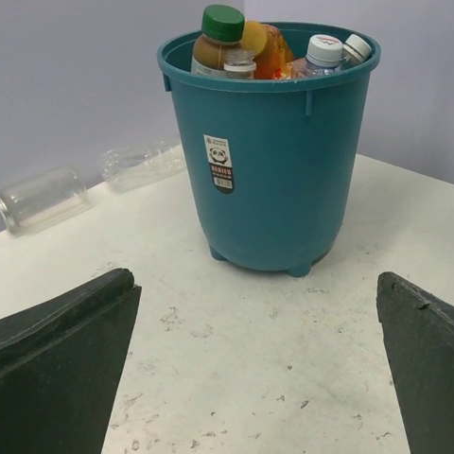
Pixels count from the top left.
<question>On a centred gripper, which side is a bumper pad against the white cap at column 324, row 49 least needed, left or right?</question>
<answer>Left</answer>
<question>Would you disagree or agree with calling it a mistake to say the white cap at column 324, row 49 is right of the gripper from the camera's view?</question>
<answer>Disagree</answer>
